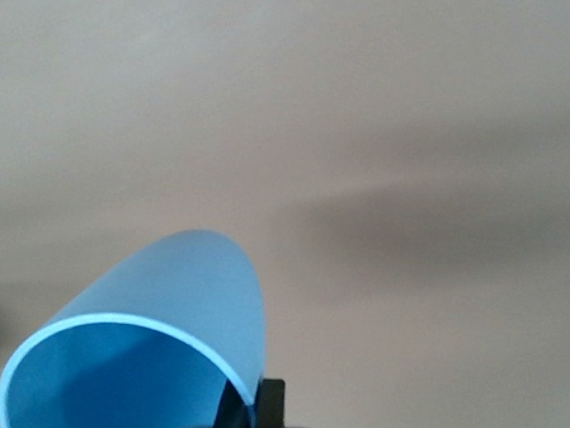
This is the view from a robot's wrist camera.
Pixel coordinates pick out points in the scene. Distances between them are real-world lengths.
I'd like to know the distance between point x=418, y=263 and point x=536, y=276. Use a full sentence.
Measured point to point, point x=418, y=263 and point x=536, y=276 are 10.1 cm apart.
Find the depth of point x=465, y=302. Use a full sentence.
From the look of it, point x=465, y=302 is 42.9 cm from the camera.
Estimate depth: point x=418, y=263. Use a full sentence.
Point x=418, y=263 is at a depth of 42.2 cm.
How far is point x=137, y=415 from me, looking through this camera? Use a full sentence.
Looking through the camera, point x=137, y=415 is about 18.0 cm away.
Between point x=137, y=415 and point x=499, y=146, how far is it? Use a full sentence.
The straight-line distance between point x=499, y=146 and point x=137, y=415 is 33.0 cm.
Give me the depth of point x=517, y=43. Use a full sentence.
The distance between the lens and point x=517, y=43 is 36.2 cm.
Estimate the distance that separates point x=123, y=304 and point x=517, y=43. Use a full sentence.
Measured point to point, point x=123, y=304 and point x=517, y=43 are 35.0 cm apart.
